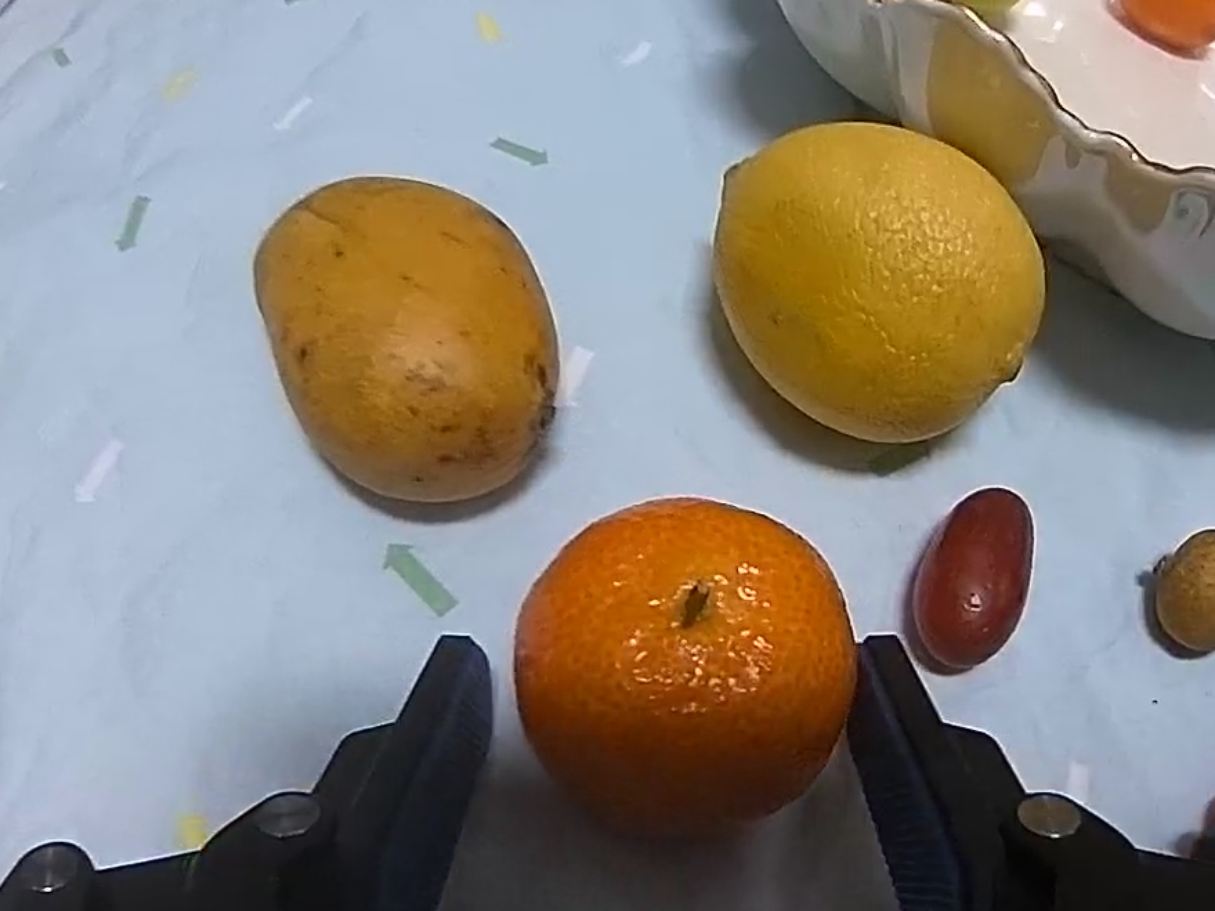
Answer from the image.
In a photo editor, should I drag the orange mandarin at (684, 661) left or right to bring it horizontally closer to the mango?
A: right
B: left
B: left
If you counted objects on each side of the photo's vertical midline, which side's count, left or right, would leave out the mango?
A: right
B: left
A: right
